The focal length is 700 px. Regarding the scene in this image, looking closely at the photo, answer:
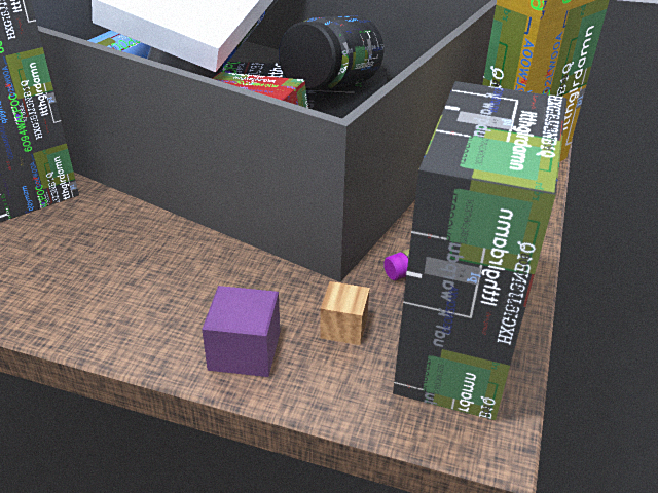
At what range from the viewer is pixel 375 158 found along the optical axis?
45.7cm

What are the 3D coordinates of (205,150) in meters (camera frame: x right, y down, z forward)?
(-0.085, -0.066, 0.478)

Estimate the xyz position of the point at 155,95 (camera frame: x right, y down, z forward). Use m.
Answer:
(-0.117, -0.103, 0.474)

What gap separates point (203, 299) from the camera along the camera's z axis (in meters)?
0.46

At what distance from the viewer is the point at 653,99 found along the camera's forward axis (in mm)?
2050

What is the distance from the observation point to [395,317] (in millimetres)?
452

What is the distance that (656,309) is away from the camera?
1348mm

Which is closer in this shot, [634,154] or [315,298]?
[315,298]

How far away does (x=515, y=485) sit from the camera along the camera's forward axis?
35.8 cm

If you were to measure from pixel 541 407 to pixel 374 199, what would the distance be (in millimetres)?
173

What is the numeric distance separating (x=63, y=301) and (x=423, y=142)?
278 mm

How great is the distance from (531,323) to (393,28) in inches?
14.12

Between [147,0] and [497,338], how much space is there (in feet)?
1.23

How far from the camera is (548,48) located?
1.646 ft

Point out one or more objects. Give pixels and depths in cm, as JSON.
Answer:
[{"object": "jar", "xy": [331, 51], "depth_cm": 56.5}, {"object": "cube", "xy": [242, 331], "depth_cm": 38.9}, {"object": "box", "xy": [476, 243], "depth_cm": 32.1}, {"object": "block", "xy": [343, 312], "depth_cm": 41.8}]

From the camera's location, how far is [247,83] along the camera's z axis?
54.5cm

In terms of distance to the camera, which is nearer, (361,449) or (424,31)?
(361,449)

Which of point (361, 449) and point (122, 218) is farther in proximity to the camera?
point (122, 218)
